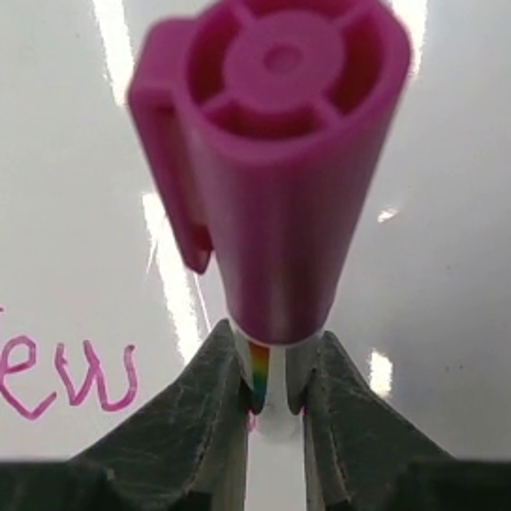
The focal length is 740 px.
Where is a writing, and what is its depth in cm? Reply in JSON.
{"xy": [17, 356], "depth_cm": 22.0}
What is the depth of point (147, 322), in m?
0.202
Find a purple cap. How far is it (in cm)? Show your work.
Location: (263, 96)
Edge pixels: (129, 99), (368, 178)
Size in pixels = sqrt((368 - 129)^2 + (178 - 99)^2) = 252 px
True size ≈ 1.6 cm
Depth = focal length * true size / size in pixels = 740 * 1.6 / 252 = 4.7 cm
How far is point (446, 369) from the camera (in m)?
0.173
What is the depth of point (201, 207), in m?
0.056
